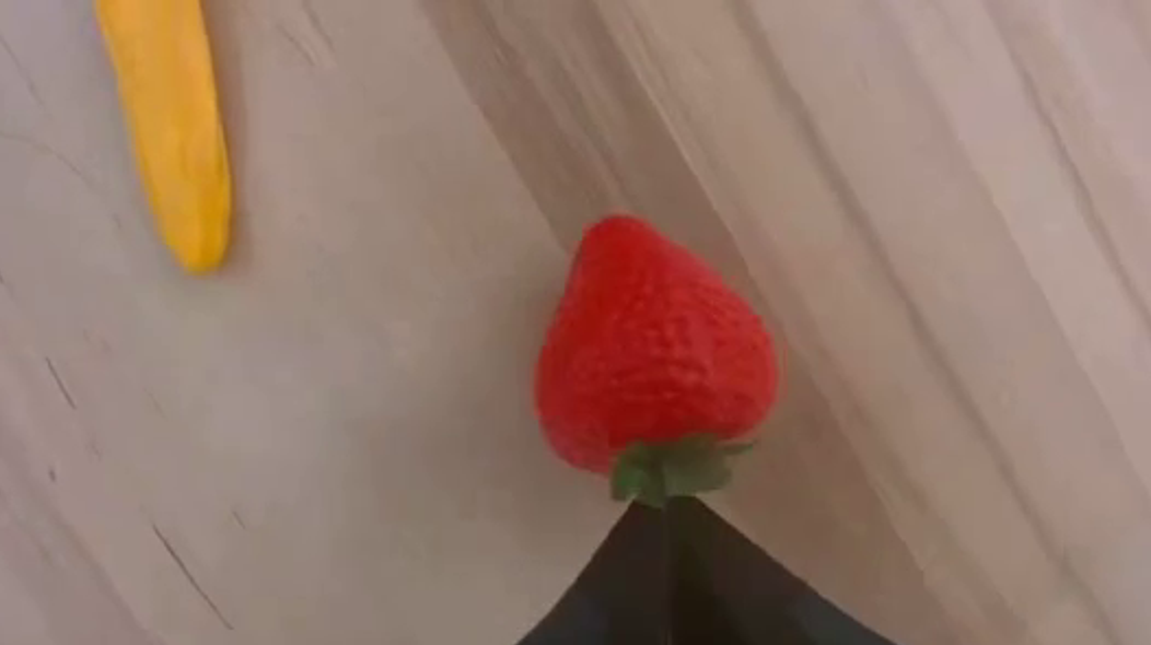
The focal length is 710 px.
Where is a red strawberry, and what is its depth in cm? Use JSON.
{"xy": [653, 359], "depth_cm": 10.9}
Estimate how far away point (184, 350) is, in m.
0.137
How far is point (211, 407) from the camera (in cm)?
13.8
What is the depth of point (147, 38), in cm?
12.3
